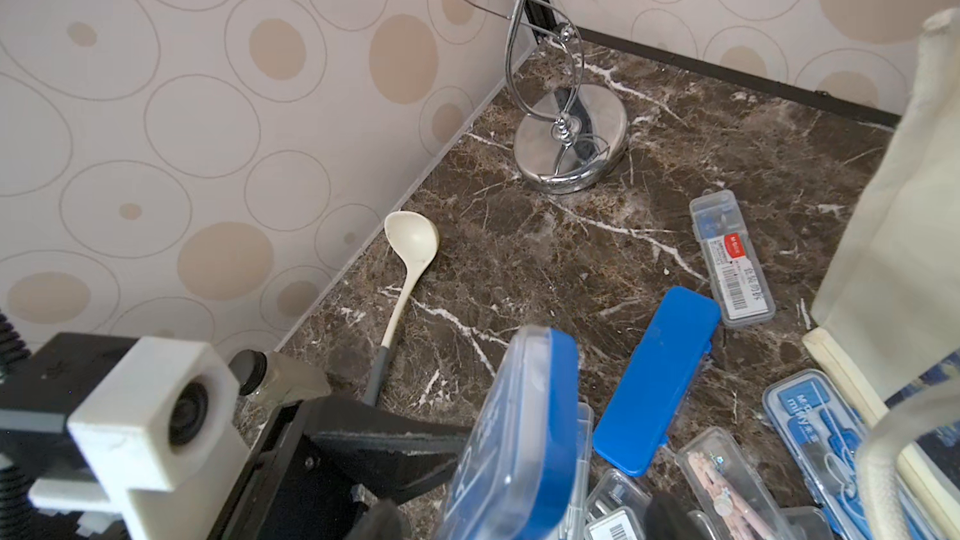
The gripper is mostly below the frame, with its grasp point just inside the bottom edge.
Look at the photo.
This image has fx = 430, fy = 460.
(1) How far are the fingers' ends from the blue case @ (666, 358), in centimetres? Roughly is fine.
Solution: 31 cm
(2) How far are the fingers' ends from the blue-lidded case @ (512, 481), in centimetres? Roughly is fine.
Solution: 1 cm
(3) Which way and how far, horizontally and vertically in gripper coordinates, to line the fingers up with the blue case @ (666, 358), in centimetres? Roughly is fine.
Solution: right by 12 cm / down by 14 cm
